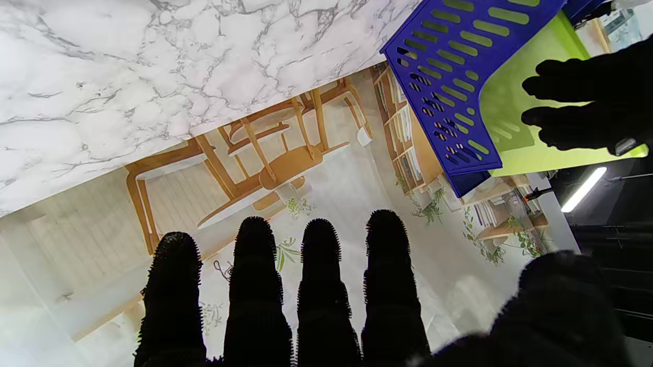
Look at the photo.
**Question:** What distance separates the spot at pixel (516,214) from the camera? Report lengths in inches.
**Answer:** 43.3 in

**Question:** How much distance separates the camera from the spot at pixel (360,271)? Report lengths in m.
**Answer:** 0.678 m

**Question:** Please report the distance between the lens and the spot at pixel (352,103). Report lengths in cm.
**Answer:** 72.9 cm

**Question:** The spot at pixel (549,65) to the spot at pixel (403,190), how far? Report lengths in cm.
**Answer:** 58.3 cm

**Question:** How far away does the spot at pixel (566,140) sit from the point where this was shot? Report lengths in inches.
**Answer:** 10.8 in

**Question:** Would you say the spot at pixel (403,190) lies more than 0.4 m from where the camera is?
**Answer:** yes

